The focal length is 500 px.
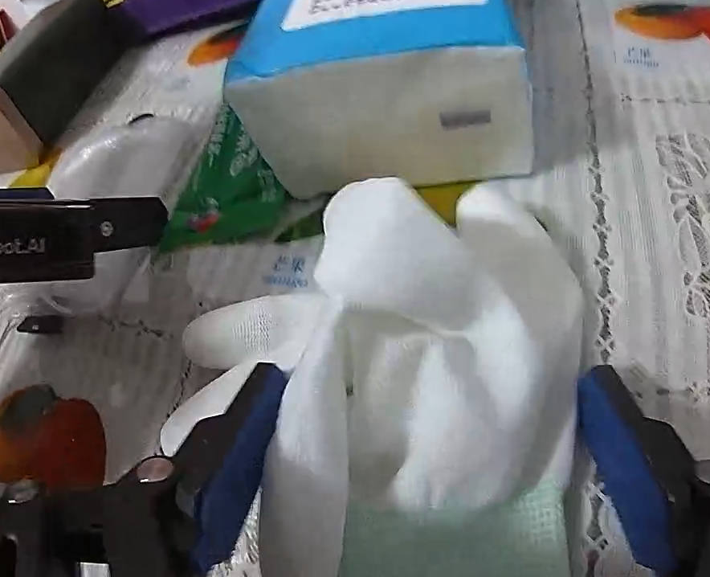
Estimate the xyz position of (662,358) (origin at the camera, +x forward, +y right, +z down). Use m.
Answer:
(0.112, 0.080, 0.020)

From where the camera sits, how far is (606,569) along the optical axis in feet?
0.301

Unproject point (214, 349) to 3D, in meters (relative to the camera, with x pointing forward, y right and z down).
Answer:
(0.143, -0.042, 0.019)

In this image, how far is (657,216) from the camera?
134 millimetres

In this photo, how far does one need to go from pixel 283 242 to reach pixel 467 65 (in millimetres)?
85

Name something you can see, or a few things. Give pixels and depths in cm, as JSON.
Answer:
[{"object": "blue tissue pack", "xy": [393, 51], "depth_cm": 12.1}]

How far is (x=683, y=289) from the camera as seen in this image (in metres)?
0.119

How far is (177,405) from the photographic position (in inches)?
5.84

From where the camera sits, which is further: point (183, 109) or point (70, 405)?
point (183, 109)

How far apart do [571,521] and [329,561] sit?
5.7 centimetres

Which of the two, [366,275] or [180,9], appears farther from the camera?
[180,9]

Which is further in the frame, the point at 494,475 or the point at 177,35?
the point at 177,35

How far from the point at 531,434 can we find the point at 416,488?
29 mm

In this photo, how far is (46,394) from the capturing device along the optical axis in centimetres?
16.7

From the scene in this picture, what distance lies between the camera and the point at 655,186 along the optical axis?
0.139 m

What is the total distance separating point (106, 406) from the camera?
15.6 cm

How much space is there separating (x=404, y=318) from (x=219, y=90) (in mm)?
185

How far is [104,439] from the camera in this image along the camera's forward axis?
14.9 centimetres
